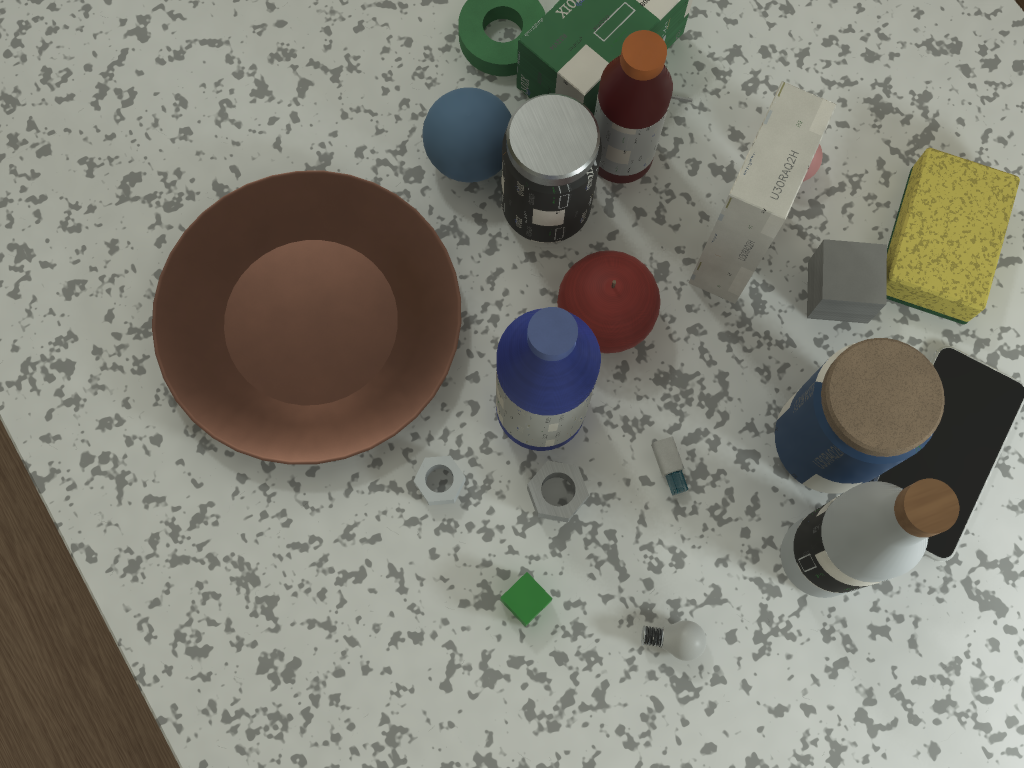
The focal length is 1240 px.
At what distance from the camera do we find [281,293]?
0.932m

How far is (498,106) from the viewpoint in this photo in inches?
35.86

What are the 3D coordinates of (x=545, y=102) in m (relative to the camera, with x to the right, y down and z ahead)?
(0.023, -0.193, 0.847)

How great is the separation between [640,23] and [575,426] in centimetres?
30.5

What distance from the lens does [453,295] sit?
2.995ft

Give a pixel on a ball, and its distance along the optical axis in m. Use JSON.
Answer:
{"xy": [466, 134], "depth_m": 0.898}

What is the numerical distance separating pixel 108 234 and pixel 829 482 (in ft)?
1.862

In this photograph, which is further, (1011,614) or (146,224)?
(146,224)

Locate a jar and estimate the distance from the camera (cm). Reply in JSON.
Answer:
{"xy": [550, 167], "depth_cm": 83.5}

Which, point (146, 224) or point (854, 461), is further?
point (146, 224)

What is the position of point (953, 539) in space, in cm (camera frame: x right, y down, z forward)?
(31.7, 11.2, 88.7)

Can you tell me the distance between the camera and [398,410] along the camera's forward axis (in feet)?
2.936

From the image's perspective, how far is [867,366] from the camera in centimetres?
78.2

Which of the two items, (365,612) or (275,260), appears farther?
(275,260)

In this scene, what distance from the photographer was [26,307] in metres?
0.930

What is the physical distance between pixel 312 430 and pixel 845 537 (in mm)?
383

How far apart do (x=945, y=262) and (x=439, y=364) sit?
37.9 cm

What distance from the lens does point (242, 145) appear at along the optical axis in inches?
38.03

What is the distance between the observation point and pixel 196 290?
0.922m
